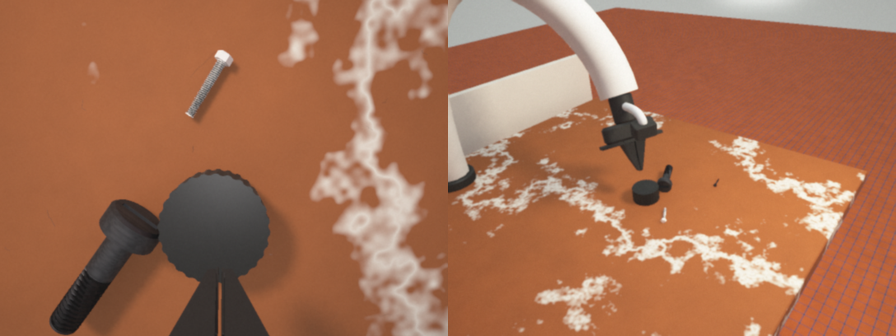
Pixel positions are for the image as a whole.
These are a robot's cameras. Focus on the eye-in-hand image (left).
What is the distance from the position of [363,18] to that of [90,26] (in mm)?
139

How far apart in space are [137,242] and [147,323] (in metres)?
0.065

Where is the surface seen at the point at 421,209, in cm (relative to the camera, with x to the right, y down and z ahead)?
(10.4, 2.2, 15.2)

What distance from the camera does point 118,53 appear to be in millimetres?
149

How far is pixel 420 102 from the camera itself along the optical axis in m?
0.148

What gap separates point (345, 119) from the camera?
14.9 centimetres

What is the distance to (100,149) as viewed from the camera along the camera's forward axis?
0.153 m

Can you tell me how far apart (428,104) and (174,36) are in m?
0.135

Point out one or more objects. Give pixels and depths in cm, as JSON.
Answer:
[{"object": "cap", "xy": [213, 224], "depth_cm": 12.8}, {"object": "bolt", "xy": [107, 261], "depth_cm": 13.4}]

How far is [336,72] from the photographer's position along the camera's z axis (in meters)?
0.147

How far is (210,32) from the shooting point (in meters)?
0.147

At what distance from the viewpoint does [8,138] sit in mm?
154

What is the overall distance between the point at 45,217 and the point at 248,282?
119 millimetres

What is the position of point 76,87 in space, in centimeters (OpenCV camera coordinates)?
(-7.8, -4.3, 15.1)

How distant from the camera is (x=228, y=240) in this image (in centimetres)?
12.9
